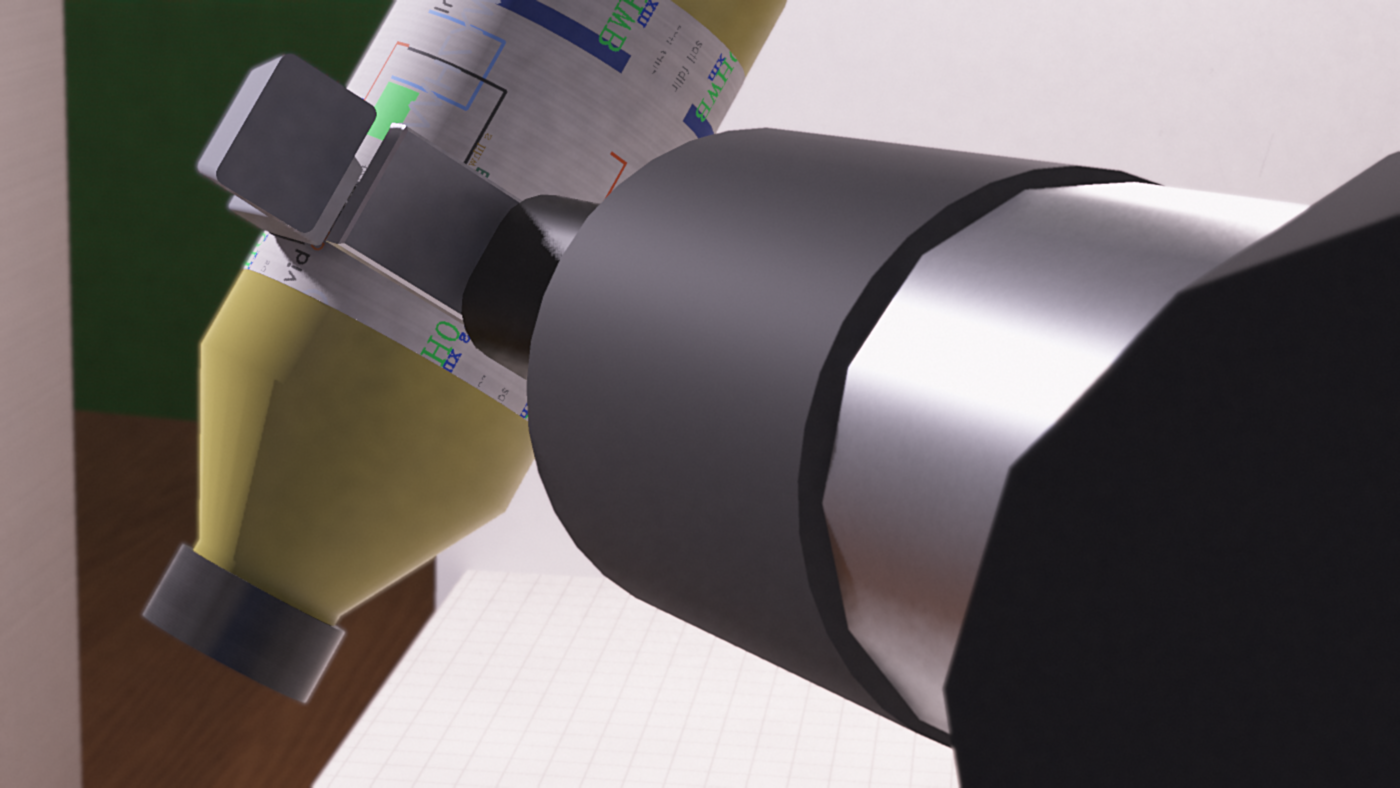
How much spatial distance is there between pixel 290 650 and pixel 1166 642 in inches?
9.93

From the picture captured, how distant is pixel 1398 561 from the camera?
18.2 centimetres

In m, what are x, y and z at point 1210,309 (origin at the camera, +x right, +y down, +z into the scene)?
(0.035, -0.006, 0.184)

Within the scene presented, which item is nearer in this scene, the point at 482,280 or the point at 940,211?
the point at 940,211

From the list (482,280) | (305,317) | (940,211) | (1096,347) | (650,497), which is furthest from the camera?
(305,317)

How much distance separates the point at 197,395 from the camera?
4106 mm

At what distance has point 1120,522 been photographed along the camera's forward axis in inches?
7.45

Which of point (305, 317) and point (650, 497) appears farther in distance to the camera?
point (305, 317)

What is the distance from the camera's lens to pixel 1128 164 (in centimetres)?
95.3

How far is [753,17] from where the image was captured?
1.420 ft

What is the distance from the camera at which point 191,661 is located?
2994mm

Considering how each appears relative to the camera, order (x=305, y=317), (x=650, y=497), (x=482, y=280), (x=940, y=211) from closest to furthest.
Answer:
(x=940, y=211)
(x=650, y=497)
(x=482, y=280)
(x=305, y=317)

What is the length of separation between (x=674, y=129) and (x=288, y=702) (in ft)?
8.240

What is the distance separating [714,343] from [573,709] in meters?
0.587

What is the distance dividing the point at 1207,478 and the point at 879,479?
75 mm

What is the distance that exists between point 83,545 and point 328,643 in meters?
3.100

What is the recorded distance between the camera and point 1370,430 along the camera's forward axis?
18.1cm

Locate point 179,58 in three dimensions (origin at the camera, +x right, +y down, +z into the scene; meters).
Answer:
(-0.783, -0.505, 3.997)

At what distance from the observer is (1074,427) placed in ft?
0.621

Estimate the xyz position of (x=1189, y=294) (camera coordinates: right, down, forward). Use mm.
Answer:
(34, -7, 184)

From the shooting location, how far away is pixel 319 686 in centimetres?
292.4

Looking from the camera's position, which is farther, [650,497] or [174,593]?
[174,593]

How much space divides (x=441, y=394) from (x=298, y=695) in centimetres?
5.6
